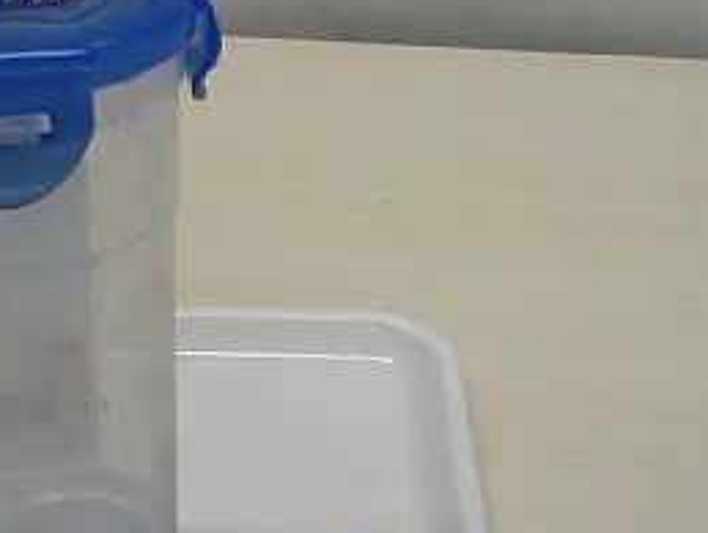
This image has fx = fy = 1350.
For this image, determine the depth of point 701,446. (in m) Around 0.443 m
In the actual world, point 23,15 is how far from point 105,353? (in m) Around 0.076 m
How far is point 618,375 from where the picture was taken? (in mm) Around 474 mm
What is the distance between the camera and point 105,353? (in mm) Around 291 mm
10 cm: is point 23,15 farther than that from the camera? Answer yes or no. Yes
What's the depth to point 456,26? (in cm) Around 72.7 cm
